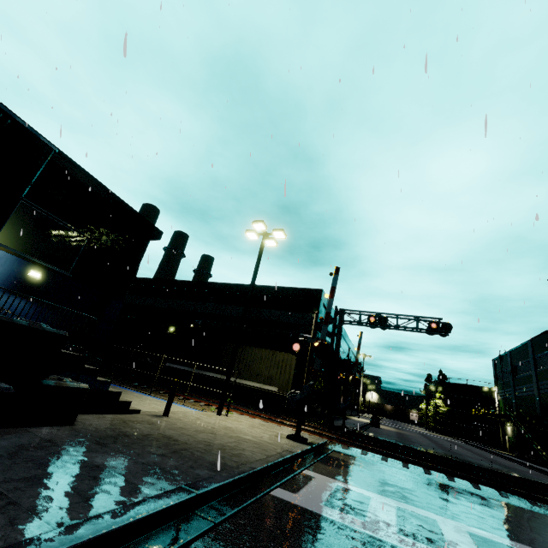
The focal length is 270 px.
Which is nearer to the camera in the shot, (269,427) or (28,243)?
(269,427)

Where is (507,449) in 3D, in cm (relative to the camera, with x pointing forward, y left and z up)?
(4372, -3723, -2808)

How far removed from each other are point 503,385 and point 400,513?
55.9 meters

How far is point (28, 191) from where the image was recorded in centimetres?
1407

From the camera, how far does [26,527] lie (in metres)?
2.60

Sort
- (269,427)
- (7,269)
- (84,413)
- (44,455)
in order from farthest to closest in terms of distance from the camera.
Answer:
(7,269) > (269,427) > (84,413) > (44,455)

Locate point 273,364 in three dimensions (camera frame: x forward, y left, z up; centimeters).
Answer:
(1958, 3, -645)

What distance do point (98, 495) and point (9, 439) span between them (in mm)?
2406

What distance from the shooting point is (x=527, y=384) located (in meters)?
38.3

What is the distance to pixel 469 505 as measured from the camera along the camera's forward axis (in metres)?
8.08

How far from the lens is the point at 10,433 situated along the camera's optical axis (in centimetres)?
478

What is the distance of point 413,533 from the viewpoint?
5.18 metres

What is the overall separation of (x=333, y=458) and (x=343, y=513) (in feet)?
18.0

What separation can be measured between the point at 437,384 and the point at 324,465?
7332 cm

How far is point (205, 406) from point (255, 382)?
485 cm

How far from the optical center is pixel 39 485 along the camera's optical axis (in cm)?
337

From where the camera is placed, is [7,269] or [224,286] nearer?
[7,269]

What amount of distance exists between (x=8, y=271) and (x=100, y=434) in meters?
12.6

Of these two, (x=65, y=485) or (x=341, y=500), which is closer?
(x=65, y=485)

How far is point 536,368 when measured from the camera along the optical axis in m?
36.0

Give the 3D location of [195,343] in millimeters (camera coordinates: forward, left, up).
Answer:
(22625, 6469, -5762)

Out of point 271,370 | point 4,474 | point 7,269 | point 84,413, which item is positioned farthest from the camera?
point 271,370

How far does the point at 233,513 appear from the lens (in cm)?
425
